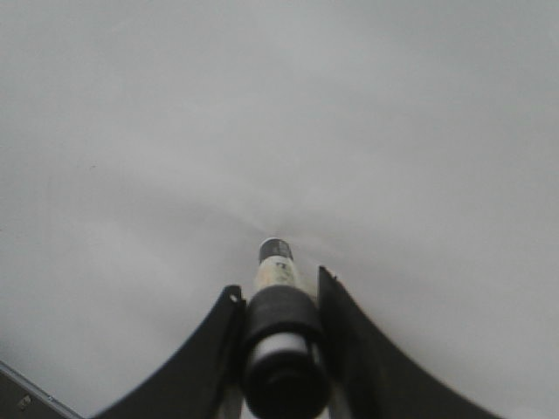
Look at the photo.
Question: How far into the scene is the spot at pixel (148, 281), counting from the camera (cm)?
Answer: Maybe 29.3 cm.

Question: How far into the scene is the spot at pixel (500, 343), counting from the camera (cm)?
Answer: Maybe 20.4 cm.

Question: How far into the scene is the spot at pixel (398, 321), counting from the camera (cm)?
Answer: Maybe 22.2 cm.

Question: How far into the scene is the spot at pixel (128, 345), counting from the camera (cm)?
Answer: Maybe 33.6 cm.

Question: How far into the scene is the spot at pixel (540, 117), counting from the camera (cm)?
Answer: Maybe 16.1 cm.

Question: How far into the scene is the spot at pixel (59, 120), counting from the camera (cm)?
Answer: Maybe 26.4 cm.

